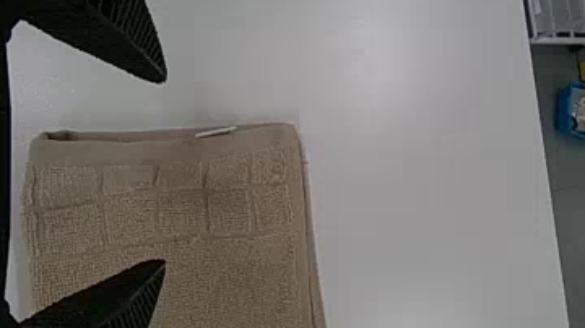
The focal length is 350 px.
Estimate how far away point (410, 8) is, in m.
0.31
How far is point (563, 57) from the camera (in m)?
1.62
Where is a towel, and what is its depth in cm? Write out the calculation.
Position in the image: (179, 198)
Endpoints: (29, 255), (312, 244)
Span in the image = sqrt((312 - 29)**2 + (255 - 244)**2) = 283 px
Real span ~ 17.3 cm
Distance from the camera = focal length * real span / span in the image = 350 * 17.3 / 283 = 21.4 cm
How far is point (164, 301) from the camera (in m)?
0.22
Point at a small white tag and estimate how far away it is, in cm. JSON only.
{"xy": [223, 130], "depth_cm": 24.0}
